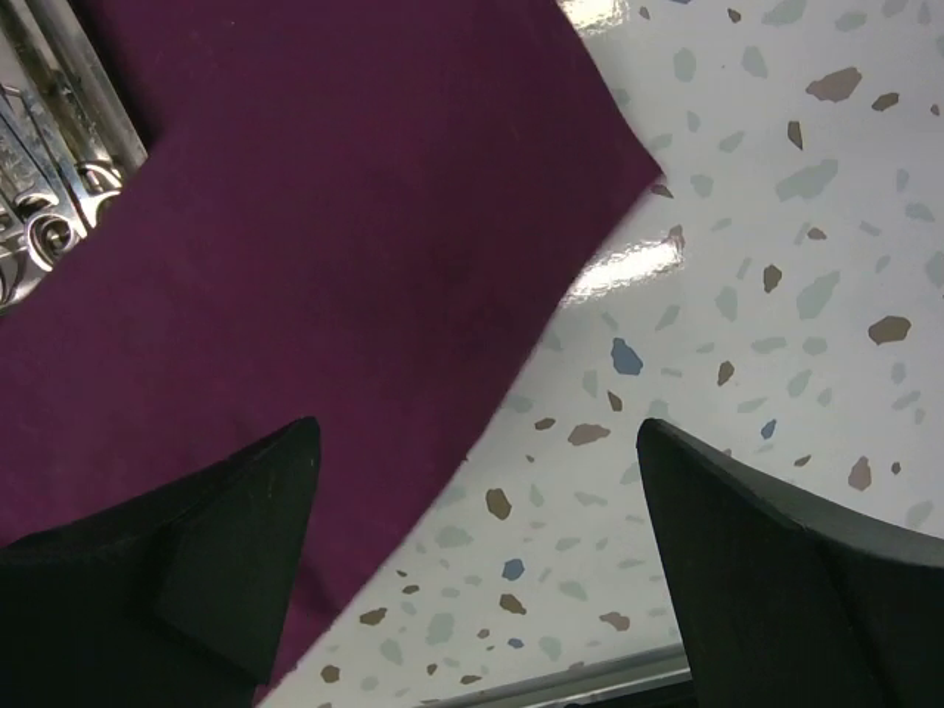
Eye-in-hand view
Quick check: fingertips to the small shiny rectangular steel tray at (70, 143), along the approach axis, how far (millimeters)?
142
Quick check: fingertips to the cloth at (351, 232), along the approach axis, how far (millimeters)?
117
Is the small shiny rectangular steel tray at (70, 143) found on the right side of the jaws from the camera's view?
Nope
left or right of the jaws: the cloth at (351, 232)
left
